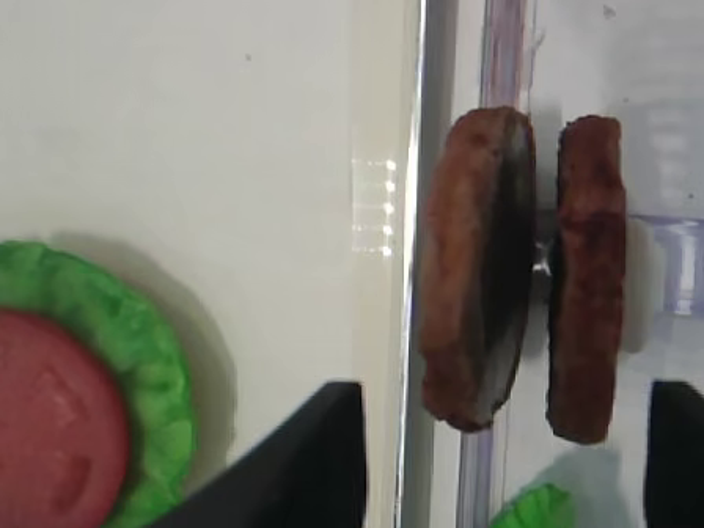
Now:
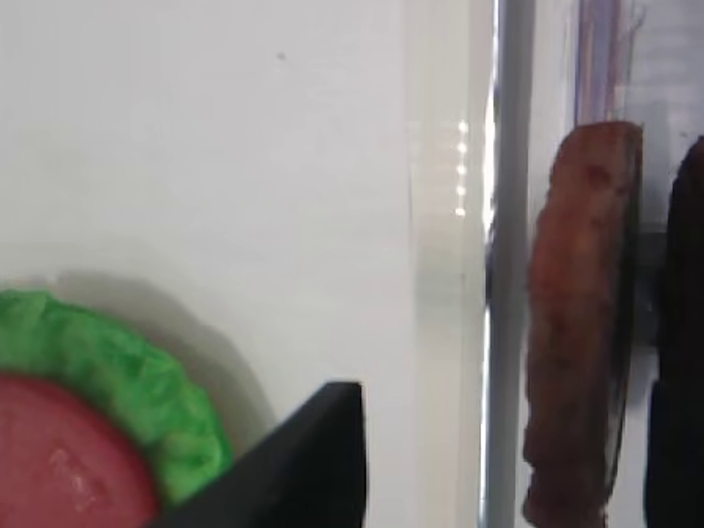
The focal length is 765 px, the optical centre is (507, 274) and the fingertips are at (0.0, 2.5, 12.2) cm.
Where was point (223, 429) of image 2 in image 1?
[186, 361]
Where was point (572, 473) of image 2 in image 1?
[451, 359]
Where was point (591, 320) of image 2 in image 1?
[465, 240]
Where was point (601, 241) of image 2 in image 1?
[476, 185]
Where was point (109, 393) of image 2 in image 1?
[91, 328]
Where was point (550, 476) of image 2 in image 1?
[435, 362]
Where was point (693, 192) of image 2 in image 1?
[559, 162]
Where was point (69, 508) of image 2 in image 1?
[53, 424]
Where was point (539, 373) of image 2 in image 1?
[428, 280]
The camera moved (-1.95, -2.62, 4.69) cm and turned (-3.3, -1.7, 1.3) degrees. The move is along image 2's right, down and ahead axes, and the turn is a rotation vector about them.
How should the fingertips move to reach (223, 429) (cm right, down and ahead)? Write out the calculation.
Match in image 1: (186, 361)
Lens distortion: small
Without the rotation = (186, 361) rotated by (3.3, 1.7, -1.3) degrees = (215, 323)
Disparity in y = 323 - 429 = -106 px
Pixels from centre = 323 - 274 = 49 px
Depth = (focal length * move down - pixels from centre * move ahead) / disparity = (765 * (-2.62) - 49 * 4.69) / (-106) = (-2004.3 - 229.81) / (-106) = -2234.11 / (-106) = 21.1 cm
Right of the camera = (x - centre x) * depth / focal length = (223 - 507) * 21.1 / 765 = -7.8 cm
Down from the camera = (y - centre y) * depth / focal length = (429 - 274) * 21.1 / 765 = 4.3 cm
From the fingertips = (right, down, depth) - fingertips = (-7.8, 4.3, 21.1) - (0.0, 2.5, 12.2) = (-7.8, 1.8, 8.9) cm
Between the fingers? no
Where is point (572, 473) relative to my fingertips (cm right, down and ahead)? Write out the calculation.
Match in image 1: (451, 359)
Lens distortion: small
Without the rotation = (451, 359) rotated by (3.3, 1.7, -1.3) degrees = (475, 316)
Disparity in y = 316 - 473 = -157 px
Pixels from centre = 316 - 274 = 42 px
Depth = (focal length * move down - pixels from centre * move ahead) / disparity = (765 * (-2.62) - 42 * 4.69) / (-157) = (-2004.3 - 196.98) / (-157) = -2201.28 / (-157) = 14.0 cm
Right of the camera = (x - centre x) * depth / focal length = (572 - 507) * 14.0 / 765 = 1.2 cm
Down from the camera = (y - centre y) * depth / focal length = (473 - 274) * 14.0 / 765 = 3.6 cm
From the fingertips = (right, down, depth) - fingertips = (1.2, 3.6, 14.0) - (0.0, 2.5, 12.2) = (1.2, 1.1, 1.8) cm
Between the fingers? maybe
